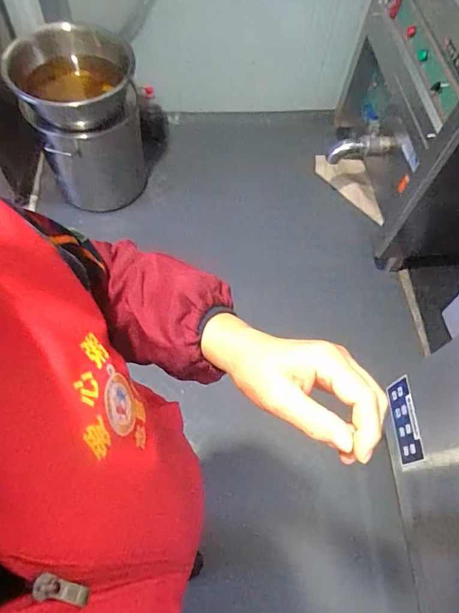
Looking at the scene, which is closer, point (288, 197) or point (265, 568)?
point (265, 568)

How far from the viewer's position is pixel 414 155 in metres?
1.387

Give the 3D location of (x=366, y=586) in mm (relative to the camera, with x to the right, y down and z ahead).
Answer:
(374, 766, 1119)

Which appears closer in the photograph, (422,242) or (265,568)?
(265,568)

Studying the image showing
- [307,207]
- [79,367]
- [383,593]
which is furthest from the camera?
[307,207]

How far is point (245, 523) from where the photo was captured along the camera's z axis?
4.003 ft

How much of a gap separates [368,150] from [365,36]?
397 mm

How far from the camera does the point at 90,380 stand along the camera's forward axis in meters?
0.231

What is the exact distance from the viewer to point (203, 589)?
1.138m

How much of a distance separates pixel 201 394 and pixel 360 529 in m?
0.614

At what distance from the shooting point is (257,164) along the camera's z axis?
6.271 feet

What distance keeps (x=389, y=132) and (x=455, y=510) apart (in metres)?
1.277

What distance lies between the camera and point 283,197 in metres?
1.852

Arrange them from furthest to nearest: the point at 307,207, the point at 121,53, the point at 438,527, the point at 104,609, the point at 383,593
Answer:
the point at 307,207, the point at 121,53, the point at 438,527, the point at 383,593, the point at 104,609

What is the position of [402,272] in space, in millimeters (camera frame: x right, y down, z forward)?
(686, -133, 1635)

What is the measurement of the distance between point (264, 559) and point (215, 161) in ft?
5.254

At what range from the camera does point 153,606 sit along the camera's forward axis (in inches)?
9.74

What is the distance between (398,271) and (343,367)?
1.501 m

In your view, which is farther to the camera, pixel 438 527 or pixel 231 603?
pixel 438 527

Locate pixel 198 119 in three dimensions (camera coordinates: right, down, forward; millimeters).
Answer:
(-151, -906, 2009)

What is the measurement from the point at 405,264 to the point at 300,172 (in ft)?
2.032

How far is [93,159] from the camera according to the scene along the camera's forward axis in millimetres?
1484

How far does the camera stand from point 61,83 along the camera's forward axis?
4.984 feet
